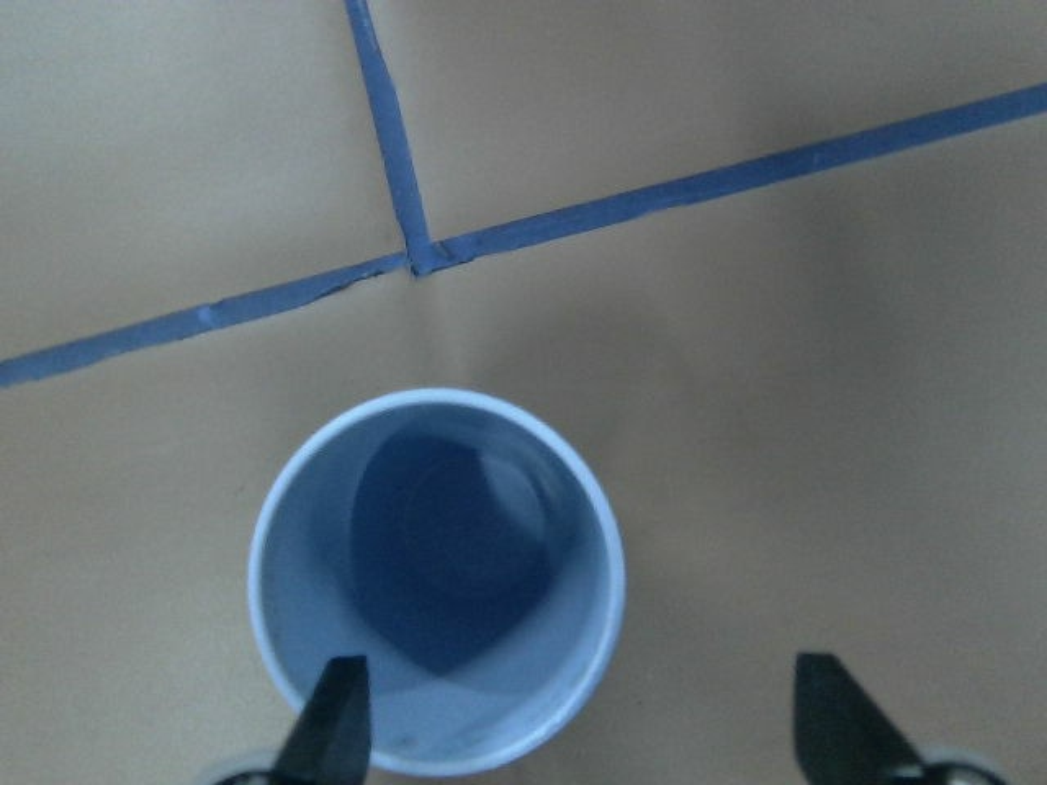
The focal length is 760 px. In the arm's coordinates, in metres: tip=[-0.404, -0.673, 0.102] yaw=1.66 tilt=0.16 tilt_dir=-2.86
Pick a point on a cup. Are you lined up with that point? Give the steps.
Cup: at (437, 540)
Where the gripper would land: (586, 667)
Gap right in the image ≈ -0.046 m
Gap up in the image ≈ 0.014 m
Image right, in the arm's axes = (cos(yaw), sin(yaw)) = (cos(1.66), sin(1.66)) = (-0.089, 0.996)
Image up, in the arm's axes = (-sin(yaw), cos(yaw)) = (-0.996, -0.089)
Move = gap right · image right + gap up · image up = -0.046 · (-0.089, 0.996) + 0.014 · (-0.996, -0.089) = (-0.010, -0.047) m
New position = tip + move = (-0.404, -0.673) + (-0.010, -0.047) = (-0.414, -0.720) m
Distance to move = √((-0.010)² + (-0.047)²) = 0.048 m
Lined up (within 0.02 m)? 0.048 ≥ 0.02, so no
